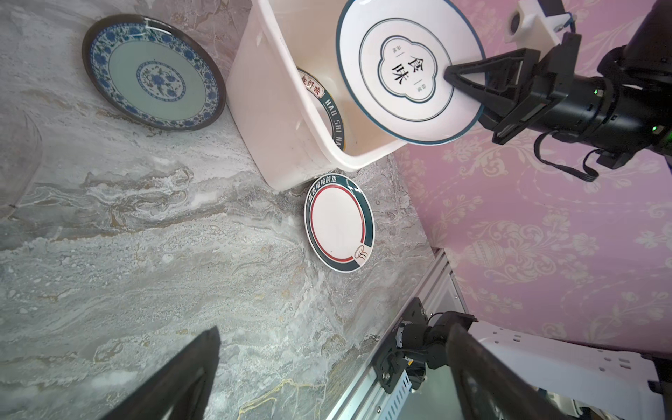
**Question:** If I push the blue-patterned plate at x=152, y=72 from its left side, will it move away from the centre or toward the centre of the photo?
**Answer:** Toward the centre.

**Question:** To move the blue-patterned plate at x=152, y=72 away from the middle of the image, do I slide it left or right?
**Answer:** Left.

